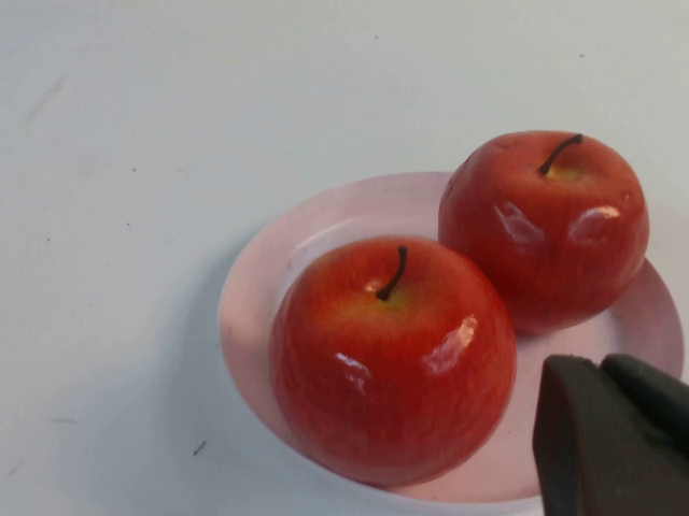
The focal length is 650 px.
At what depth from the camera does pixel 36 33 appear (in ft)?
1.689

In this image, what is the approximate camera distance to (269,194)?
358 mm

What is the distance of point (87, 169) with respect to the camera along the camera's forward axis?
376mm

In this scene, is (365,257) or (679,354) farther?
(679,354)

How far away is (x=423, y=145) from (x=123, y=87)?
21.1 cm

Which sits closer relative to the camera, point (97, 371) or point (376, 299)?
point (376, 299)

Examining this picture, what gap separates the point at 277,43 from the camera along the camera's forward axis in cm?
49.8

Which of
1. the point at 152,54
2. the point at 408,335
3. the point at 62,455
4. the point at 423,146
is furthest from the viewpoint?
the point at 152,54

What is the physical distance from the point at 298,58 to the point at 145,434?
321 millimetres

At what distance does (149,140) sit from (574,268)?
0.272 metres

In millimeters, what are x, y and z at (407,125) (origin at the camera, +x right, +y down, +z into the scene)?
(42, -93, 410)

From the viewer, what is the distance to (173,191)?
360 millimetres

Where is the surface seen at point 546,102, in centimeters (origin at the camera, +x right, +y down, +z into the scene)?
(13.3, -11.1, 42.7)

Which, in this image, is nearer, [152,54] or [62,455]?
[62,455]

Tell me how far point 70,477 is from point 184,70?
0.318m

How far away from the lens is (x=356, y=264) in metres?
0.207

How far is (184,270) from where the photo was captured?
31.3cm

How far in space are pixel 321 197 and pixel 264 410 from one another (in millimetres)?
126

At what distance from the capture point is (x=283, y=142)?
397 millimetres

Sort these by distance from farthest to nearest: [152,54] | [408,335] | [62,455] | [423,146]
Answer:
[152,54] → [423,146] → [62,455] → [408,335]

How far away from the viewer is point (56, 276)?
31.1 centimetres

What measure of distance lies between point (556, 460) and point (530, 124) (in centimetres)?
36.1

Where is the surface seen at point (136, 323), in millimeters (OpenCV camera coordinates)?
(-90, 22, 289)
